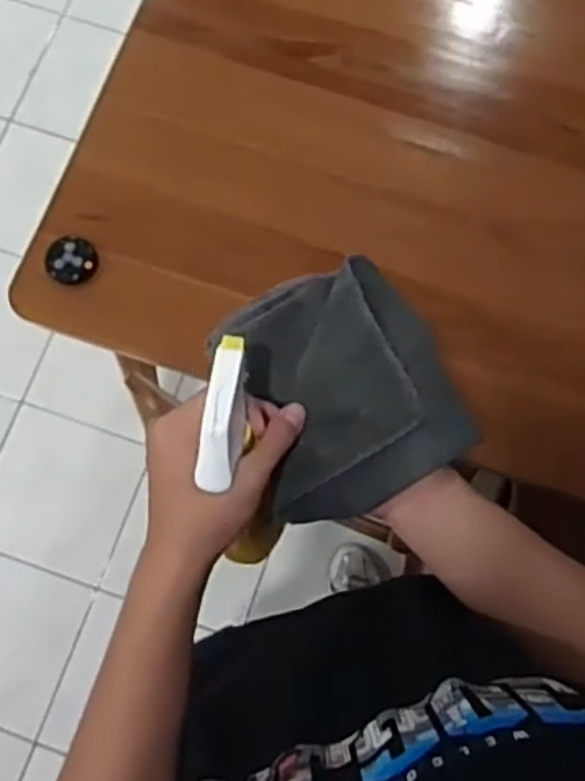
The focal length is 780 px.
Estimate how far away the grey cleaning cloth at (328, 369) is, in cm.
56.2
